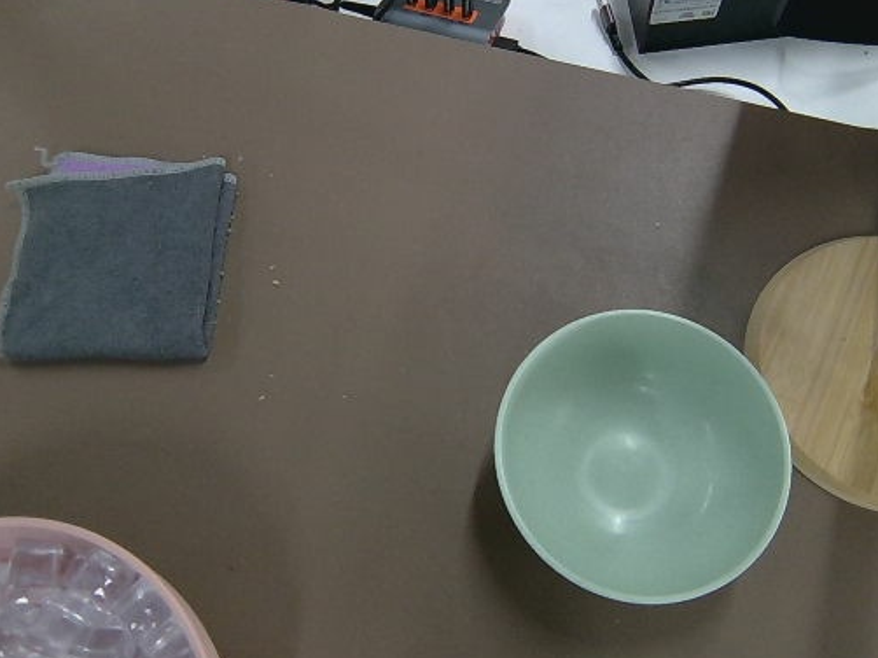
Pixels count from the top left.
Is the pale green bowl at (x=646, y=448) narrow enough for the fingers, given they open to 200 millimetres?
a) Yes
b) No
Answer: a
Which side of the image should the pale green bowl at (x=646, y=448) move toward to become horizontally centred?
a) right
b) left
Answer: b
